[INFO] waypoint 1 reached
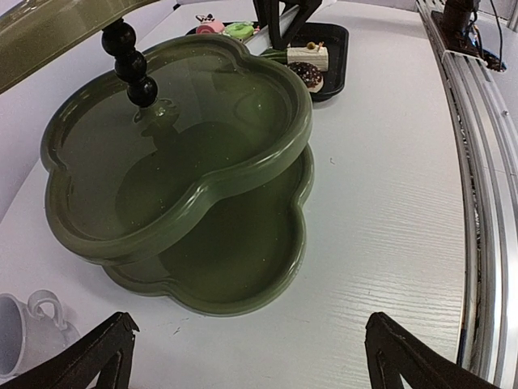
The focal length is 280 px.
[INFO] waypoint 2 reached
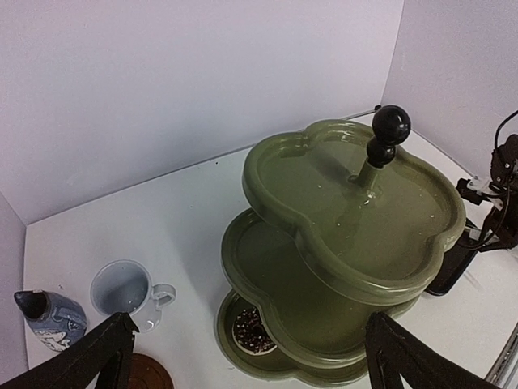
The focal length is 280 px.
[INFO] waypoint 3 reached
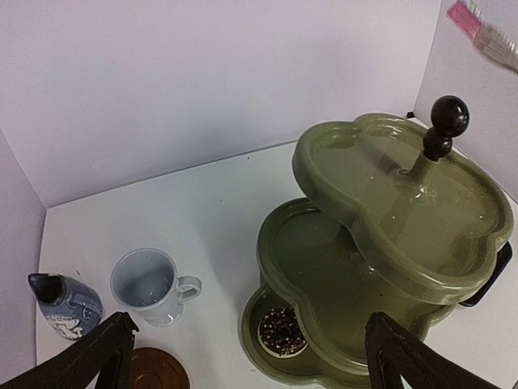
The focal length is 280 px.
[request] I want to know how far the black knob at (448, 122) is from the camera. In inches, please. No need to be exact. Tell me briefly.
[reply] The depth is 6 inches.
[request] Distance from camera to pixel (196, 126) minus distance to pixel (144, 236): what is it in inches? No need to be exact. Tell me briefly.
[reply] The gap is 4 inches.
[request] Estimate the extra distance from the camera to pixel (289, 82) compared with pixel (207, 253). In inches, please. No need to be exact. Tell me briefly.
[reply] Approximately 5 inches.
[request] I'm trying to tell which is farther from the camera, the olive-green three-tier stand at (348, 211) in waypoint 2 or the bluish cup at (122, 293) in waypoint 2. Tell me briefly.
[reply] The bluish cup sits farther back.
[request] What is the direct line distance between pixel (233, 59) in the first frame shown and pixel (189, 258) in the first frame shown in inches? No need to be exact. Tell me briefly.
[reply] The distance is about 8 inches.
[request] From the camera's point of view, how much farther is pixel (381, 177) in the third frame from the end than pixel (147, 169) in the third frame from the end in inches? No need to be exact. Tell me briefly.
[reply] Depth difference is 5 inches.
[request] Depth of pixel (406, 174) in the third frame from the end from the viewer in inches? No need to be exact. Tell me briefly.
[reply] 12 inches.
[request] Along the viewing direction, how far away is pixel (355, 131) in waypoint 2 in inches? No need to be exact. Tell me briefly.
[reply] 11 inches, roughly.
